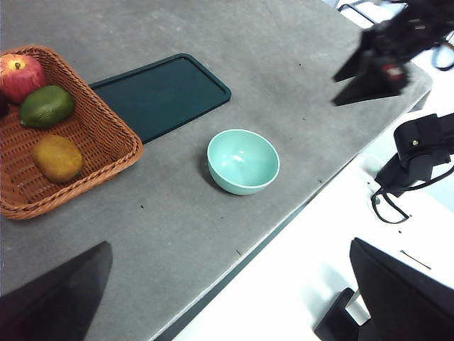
- How far forward along the gripper's pointing direction does the wicker basket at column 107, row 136 sit relative to the gripper's fingertips (centimeters)?
- 37.6 cm.
- Where's the wicker basket relative to the claw, left or right?
- Left.
- From the fingertips, how far forward (along the gripper axis) is the yellow-brown fruit (centimeters)?
- 30.5 cm.
- Should you shift left or right to be lined up with the yellow-brown fruit?
- Left.
